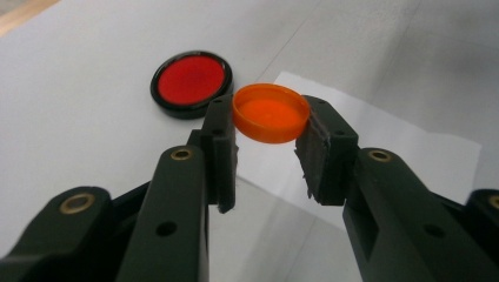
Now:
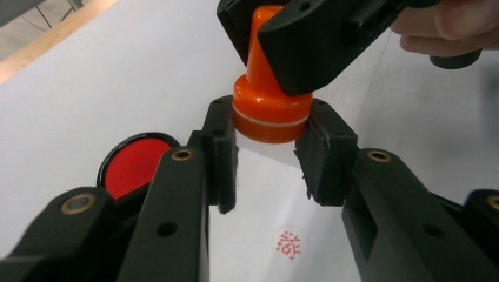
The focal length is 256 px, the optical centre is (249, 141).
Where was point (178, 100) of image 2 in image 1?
[221, 30]
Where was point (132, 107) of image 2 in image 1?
[177, 34]
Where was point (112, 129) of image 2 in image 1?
[159, 51]
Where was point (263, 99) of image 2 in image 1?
moved
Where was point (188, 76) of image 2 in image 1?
[231, 12]
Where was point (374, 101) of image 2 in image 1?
[410, 41]
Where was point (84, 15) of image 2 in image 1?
out of view
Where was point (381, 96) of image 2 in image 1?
[417, 37]
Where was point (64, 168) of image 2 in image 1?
[115, 80]
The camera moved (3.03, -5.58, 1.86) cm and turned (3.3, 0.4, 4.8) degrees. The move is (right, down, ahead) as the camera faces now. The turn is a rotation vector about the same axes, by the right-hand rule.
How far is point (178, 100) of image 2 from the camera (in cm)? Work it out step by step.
In image 1: (221, 30)
Lens distortion: small
With the camera's turn undone = (221, 30) rotated by (-3.3, -0.4, -4.8) degrees = (211, 50)
Parallax in y = 50 - 100 = -50 px
Pixels from centre = 50 - 141 = -91 px
Depth = (focal length * move down - pixels from centre * move ahead) / parallax = (256 * (-5.58) - (-91) * 1.86) / (-50) = (-1428.48 - (-169.26)) / (-50) = -1259.22 / (-50) = 25.2 cm
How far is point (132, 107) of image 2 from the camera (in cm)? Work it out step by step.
In image 1: (177, 34)
Lens distortion: small
With the camera's turn undone = (177, 34) rotated by (-3.3, -0.4, -4.8) degrees = (169, 57)
Parallax in y = 57 - 107 = -50 px
Pixels from centre = 57 - 141 = -84 px
Depth = (focal length * move down - pixels from centre * move ahead) / parallax = (256 * (-5.58) - (-84) * 1.86) / (-50) = (-1428.48 - (-156.24)) / (-50) = -1272.24 / (-50) = 25.4 cm
